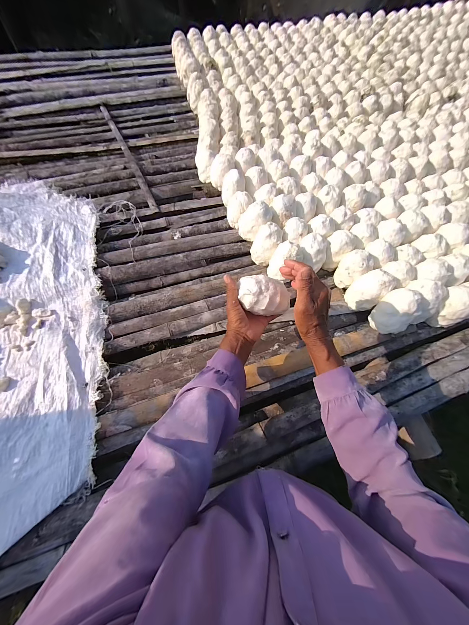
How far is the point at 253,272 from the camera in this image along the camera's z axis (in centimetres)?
68.4

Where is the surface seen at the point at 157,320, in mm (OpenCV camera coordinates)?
(-203, 21, 614)

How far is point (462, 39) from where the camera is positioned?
1137 millimetres

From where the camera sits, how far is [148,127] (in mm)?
970

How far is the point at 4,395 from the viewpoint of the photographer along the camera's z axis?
498 millimetres

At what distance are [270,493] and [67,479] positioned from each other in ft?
1.240

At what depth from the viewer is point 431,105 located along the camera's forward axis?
0.917 metres

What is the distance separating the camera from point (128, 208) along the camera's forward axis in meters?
0.756

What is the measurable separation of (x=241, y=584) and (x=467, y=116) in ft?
4.869

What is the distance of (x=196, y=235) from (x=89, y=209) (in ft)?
1.149

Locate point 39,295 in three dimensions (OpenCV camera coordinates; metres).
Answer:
(-0.514, -0.045, 0.615)

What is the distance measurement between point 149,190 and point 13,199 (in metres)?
0.413

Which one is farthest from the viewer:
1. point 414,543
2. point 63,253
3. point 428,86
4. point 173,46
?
point 173,46

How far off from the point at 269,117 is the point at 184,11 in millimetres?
1932

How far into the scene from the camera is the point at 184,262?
0.672 metres

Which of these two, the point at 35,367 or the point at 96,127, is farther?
the point at 96,127

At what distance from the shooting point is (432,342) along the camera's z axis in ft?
1.872

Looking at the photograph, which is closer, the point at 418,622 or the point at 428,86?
the point at 418,622

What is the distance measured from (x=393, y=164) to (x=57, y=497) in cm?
119.7

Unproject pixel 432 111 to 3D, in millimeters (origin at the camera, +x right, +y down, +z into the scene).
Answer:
(766, -779, 904)

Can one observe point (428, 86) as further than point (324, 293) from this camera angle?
Yes

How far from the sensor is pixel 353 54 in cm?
105.3

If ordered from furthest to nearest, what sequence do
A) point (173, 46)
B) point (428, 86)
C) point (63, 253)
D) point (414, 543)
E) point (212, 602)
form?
point (173, 46) → point (428, 86) → point (63, 253) → point (414, 543) → point (212, 602)
